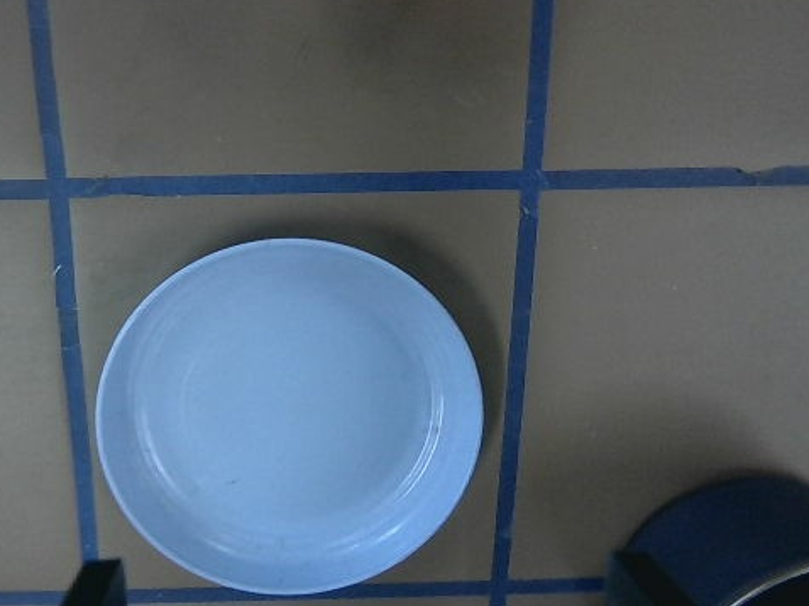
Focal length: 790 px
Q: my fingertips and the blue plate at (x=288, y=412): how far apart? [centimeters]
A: 26.9 cm
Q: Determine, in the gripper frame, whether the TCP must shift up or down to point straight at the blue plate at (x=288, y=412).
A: down
